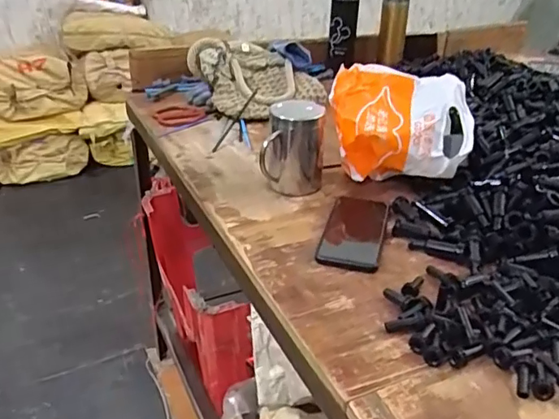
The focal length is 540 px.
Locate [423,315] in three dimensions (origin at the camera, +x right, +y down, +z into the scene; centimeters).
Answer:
(14.5, 10.6, 54.5)

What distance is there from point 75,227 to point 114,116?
1.613 feet

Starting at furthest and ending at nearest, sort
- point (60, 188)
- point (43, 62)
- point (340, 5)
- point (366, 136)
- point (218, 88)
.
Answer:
point (60, 188) > point (43, 62) > point (340, 5) > point (218, 88) > point (366, 136)

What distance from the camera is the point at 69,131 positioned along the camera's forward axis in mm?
2182

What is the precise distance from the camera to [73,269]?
5.559 feet

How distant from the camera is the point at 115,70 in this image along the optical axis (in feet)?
7.203

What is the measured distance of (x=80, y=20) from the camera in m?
2.120

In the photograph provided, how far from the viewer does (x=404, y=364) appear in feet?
1.654

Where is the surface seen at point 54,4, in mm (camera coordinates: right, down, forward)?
(-1031, -938, 2489)

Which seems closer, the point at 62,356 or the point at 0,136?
the point at 62,356

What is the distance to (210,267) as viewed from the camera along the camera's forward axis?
5.602 ft

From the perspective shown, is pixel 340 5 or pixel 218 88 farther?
pixel 340 5

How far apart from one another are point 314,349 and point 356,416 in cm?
8.1

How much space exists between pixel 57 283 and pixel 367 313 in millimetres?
1354

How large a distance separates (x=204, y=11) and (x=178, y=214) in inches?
64.54

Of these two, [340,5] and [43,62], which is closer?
[340,5]

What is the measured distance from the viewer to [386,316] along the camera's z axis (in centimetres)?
56.0

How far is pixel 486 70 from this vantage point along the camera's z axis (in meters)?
1.118

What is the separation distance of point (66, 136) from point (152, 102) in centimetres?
126.6

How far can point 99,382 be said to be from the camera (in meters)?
1.369

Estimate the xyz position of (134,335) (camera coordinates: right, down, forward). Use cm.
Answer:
(-39.5, 34.4, 148.1)

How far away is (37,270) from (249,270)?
1.326 m

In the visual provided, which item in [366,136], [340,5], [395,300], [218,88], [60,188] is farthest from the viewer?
[60,188]
